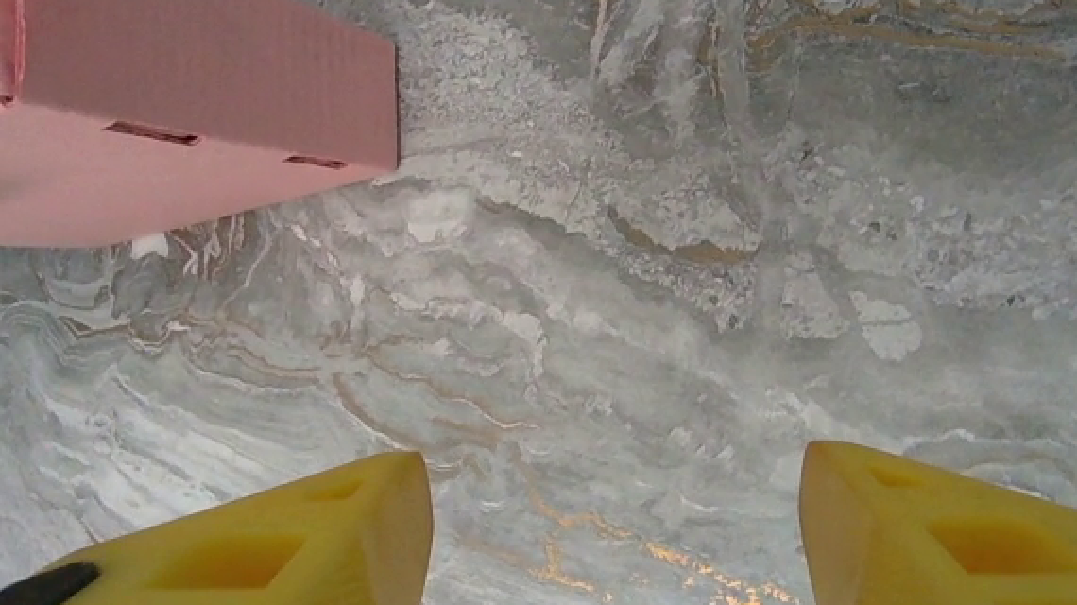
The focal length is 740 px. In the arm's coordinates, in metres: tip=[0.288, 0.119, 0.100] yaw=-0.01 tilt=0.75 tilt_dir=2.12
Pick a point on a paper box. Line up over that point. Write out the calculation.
Paper box: pixel (174, 93)
Going straight down, the gripper lands at: (778, 412)
Gap right in the picture ≈ -0.109 m
Gap up in the picture ≈ 0.071 m
Picture right, in the arm's axes = (cos(yaw), sin(yaw)) = (cos(-0.01), sin(-0.01)) = (1.000, -0.010)
Picture up, in the arm's axes = (-sin(yaw), cos(yaw)) = (0.010, 1.000)
Move = gap right · picture right + gap up · picture up = -0.109 · (1.000, -0.010) + 0.071 · (0.010, 1.000) = (-0.108, 0.072) m
New position = tip + move = (0.288, 0.119) + (-0.108, 0.072) = (0.180, 0.191) m
Distance to move = √((-0.108)² + 0.072²) = 0.130 m
Lined up to begin with (within 0.02 m)? 0.130 ≥ 0.02, so no
